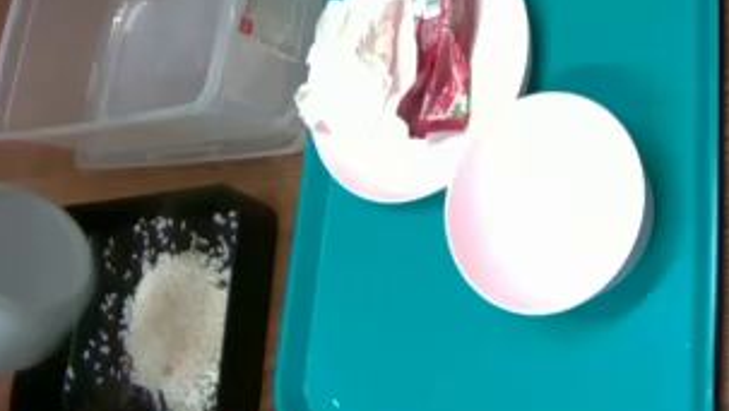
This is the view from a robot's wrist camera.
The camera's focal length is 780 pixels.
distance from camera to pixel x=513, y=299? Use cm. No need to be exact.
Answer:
42 cm.
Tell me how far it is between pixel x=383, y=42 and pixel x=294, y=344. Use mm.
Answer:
222 mm.
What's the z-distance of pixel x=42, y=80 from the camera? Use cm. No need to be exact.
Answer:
77 cm.
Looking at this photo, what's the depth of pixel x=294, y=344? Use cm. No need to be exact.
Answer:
57 cm.
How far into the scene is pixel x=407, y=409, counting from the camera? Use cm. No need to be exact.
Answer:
50 cm.
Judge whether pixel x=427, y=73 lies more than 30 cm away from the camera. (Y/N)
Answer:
Y.
